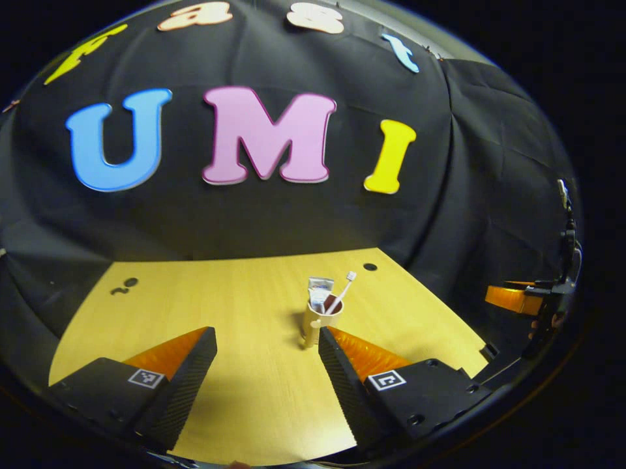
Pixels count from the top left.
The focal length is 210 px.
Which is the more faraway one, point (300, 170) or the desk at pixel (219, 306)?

point (300, 170)

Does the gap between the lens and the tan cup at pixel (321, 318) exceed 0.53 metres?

no

